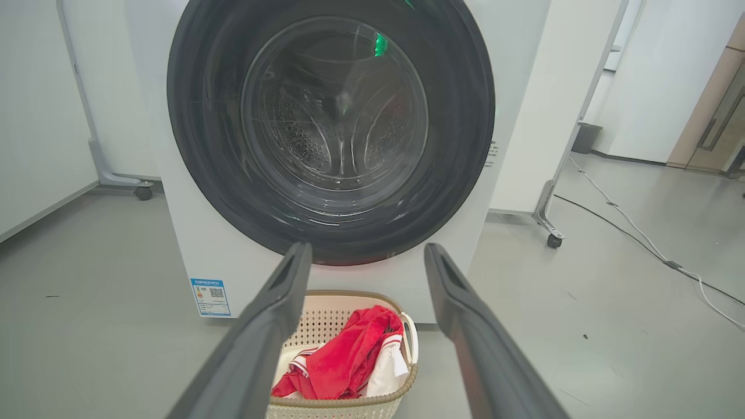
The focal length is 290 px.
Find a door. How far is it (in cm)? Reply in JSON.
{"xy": [332, 128], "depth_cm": 48.3}
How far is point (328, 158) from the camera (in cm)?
50.4
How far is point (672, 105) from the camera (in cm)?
227.9
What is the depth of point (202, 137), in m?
0.420
